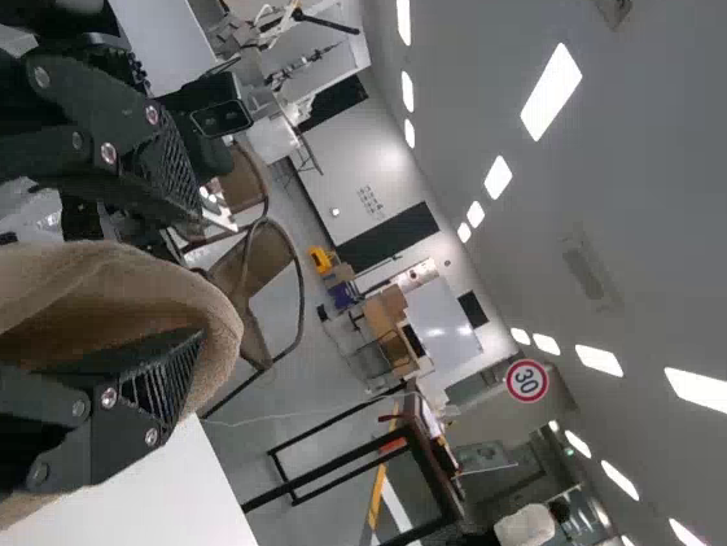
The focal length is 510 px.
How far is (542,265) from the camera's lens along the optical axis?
524.9 centimetres

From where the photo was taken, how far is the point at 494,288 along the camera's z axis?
7170 mm

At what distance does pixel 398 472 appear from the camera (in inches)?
227.50

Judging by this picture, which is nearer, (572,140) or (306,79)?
(572,140)

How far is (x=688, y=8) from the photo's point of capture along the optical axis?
217.7 cm

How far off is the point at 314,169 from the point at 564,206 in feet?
12.408

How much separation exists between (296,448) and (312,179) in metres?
4.378

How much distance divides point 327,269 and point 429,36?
3.186m

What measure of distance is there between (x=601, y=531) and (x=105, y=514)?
7.772m

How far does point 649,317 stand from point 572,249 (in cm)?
92.1

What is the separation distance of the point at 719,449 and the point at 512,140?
2.981 meters

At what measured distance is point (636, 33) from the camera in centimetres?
254.6

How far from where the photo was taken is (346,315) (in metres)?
6.595

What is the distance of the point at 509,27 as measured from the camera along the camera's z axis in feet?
12.179

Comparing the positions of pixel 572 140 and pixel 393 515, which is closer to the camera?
pixel 572 140

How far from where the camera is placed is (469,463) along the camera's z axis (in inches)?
75.65

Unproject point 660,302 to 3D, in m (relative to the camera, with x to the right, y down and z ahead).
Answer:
(2.111, 0.213, 3.546)

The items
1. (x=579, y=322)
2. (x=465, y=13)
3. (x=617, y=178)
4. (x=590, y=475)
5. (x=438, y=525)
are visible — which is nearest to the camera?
(x=438, y=525)

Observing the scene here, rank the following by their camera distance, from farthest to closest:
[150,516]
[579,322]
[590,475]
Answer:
[590,475] → [579,322] → [150,516]

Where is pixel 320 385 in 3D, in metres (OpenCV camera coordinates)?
(-0.400, 1.068, 4.845)

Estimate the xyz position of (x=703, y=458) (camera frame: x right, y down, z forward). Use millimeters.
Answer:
(2762, 1513, 4030)

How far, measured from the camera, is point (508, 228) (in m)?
5.639

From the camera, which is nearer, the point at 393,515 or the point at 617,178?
the point at 617,178
